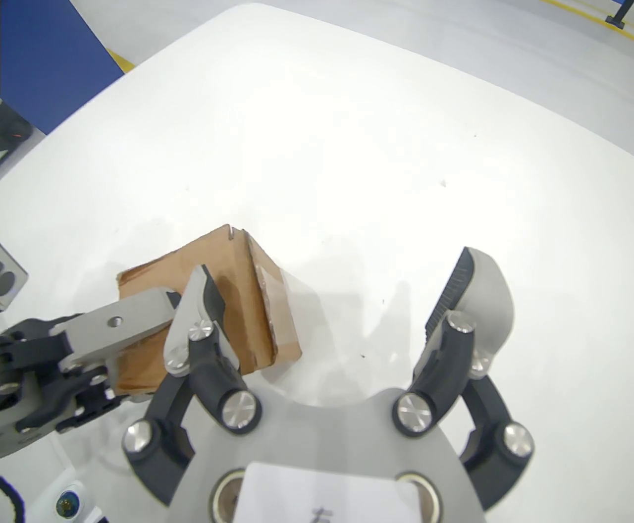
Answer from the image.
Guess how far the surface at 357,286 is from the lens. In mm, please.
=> 210 mm
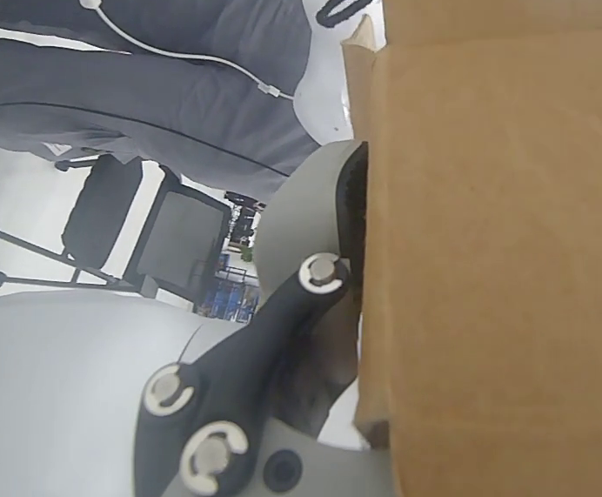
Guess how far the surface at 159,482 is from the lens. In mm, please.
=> 70 mm
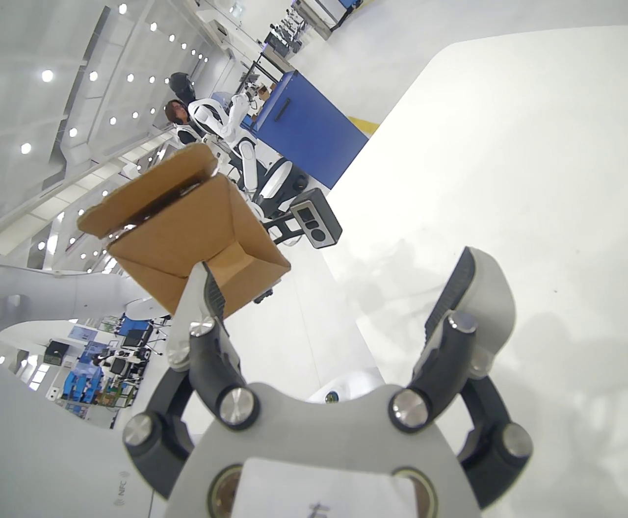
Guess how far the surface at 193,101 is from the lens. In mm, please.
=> 2100 mm
